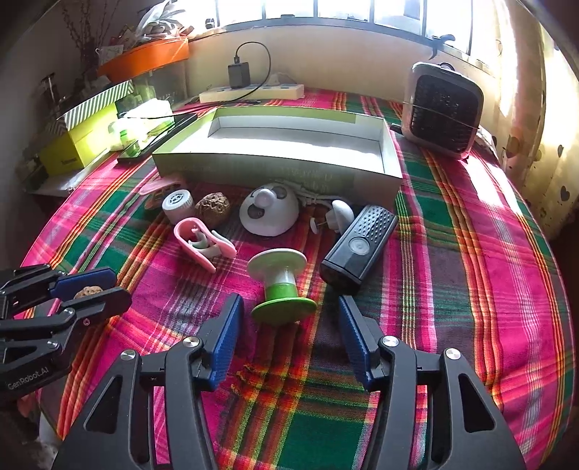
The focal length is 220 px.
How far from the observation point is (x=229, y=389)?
0.315 feet

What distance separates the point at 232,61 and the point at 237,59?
10.9cm

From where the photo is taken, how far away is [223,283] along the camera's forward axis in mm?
138

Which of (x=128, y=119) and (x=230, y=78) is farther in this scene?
(x=230, y=78)

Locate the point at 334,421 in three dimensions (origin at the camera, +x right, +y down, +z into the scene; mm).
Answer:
(24, 90, 84)

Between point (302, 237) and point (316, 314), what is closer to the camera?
point (316, 314)

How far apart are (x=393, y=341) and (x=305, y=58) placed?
0.627 m

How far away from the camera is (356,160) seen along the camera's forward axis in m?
0.227

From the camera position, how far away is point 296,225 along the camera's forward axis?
0.169 metres

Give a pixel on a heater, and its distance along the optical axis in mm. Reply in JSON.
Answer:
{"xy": [443, 108], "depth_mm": 202}

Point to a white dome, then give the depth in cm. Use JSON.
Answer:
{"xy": [269, 213], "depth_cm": 15.5}

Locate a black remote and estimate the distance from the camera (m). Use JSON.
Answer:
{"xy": [358, 250], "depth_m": 0.126}

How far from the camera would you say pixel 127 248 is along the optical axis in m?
0.160

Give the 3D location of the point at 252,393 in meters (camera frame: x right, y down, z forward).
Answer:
(-0.018, 0.078, 0.095)

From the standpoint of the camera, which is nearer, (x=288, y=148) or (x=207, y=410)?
(x=207, y=410)

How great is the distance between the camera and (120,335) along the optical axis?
11.0 cm

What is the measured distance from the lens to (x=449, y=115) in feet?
0.664

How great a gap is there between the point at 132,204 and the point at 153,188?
52mm

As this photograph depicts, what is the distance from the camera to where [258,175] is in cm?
18.3

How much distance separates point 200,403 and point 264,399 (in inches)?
2.18
